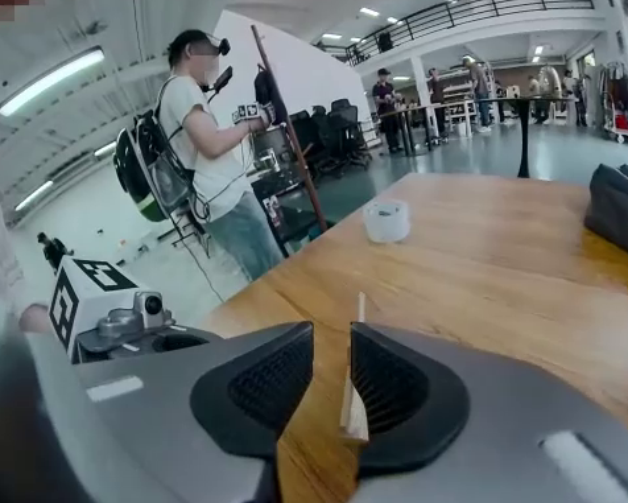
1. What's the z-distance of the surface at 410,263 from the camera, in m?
0.36
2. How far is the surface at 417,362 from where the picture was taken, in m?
0.06
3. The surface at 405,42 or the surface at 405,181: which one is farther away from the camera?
surface at 405,42
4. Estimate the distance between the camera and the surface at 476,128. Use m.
2.83
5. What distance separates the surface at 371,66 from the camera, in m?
3.63
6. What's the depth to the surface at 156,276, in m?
2.66
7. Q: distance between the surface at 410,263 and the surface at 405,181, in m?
0.48
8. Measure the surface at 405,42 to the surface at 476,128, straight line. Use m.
2.74
